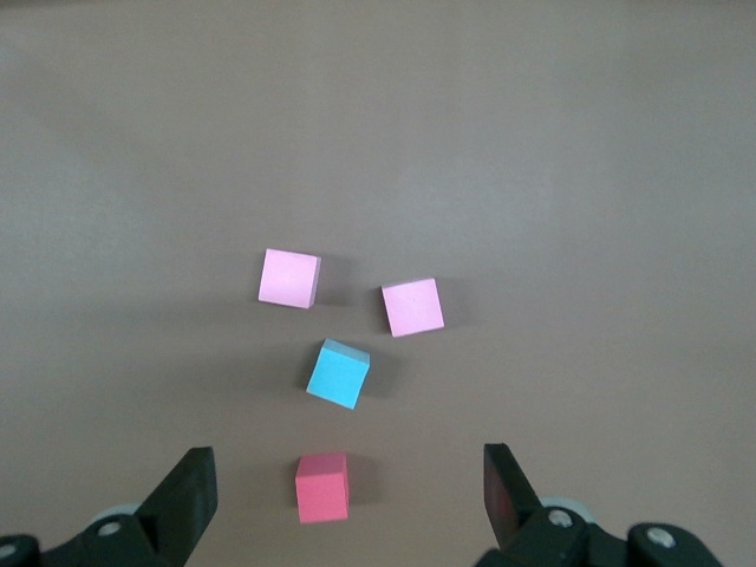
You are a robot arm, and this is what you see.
the red block at x=320, y=487 physical width: 64 mm.
the light blue block at x=338, y=373 camera range: 546 mm.
est. distance the red block at x=320, y=487 to the light blue block at x=338, y=373: 140 mm.
